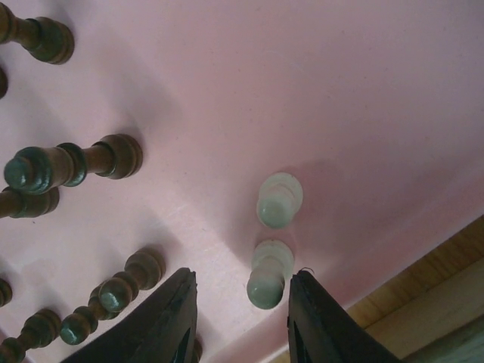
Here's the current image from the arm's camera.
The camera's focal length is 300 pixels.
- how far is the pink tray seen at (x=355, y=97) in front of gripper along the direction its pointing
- 3.0 centimeters along the approach axis.
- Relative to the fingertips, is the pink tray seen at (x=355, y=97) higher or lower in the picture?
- The pink tray seen at (x=355, y=97) is higher in the picture.
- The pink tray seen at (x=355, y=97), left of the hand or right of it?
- Looks like right.
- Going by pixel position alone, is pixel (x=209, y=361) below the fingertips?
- Yes.
